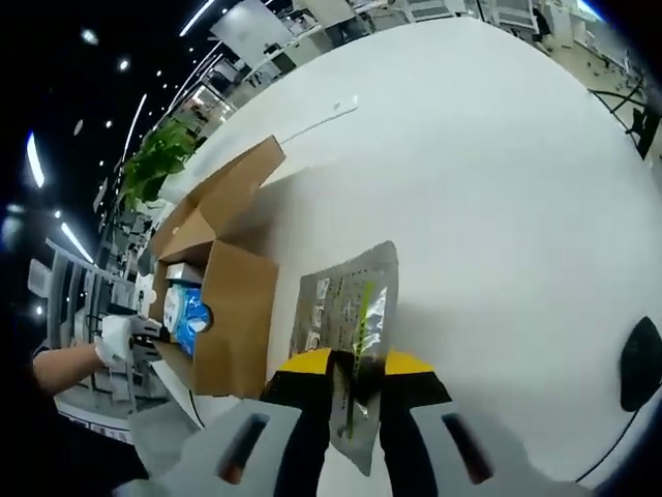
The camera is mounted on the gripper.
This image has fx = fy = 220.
How far from the camera would you say point (216,251) is? 17.2 centimeters
What is the distance between point (441,329) and the box at (233,311), measured point to point? 18.1 centimeters
How far away from the viewer does point (534,245) sit? 12.6 centimeters
Which sits closer to the camera, the white table at (486,207) or the box at (233,311), in this frame? the white table
How much greater is the camera distance to point (235,96) than to point (441,329)? 340.7 centimeters
Which of the silver foil pouch at (347,311) and point (471,138) is the camera farther from? point (471,138)
Which is at less depth: point (201,100) or point (389,208)? point (389,208)
